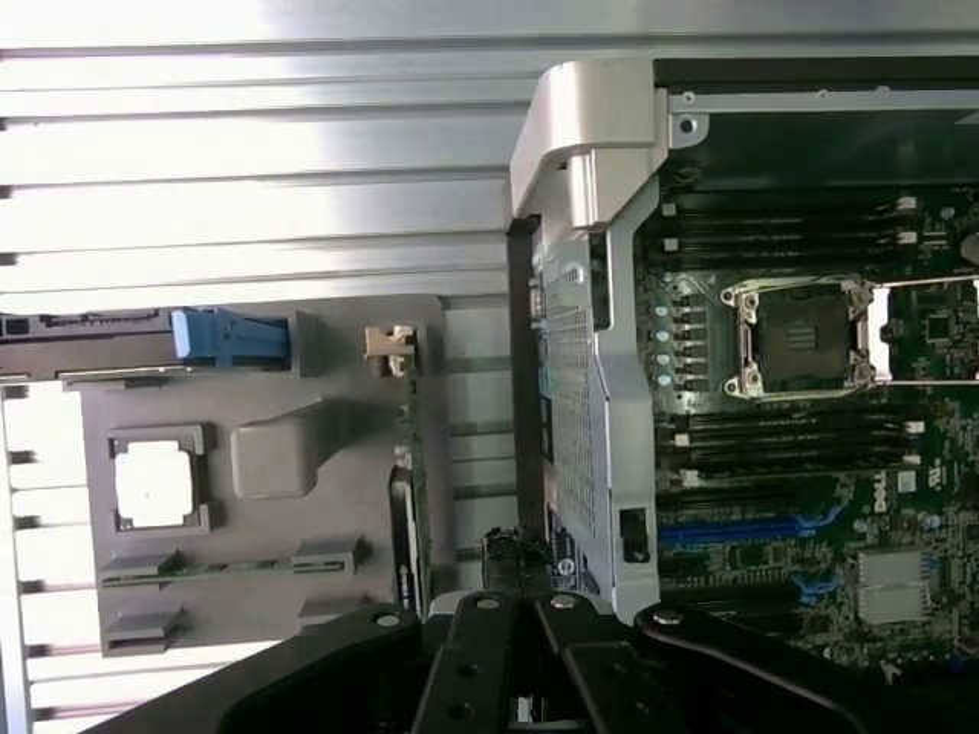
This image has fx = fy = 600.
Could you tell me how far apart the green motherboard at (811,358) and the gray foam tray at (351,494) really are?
0.296 m

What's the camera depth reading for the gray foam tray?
0.370 m

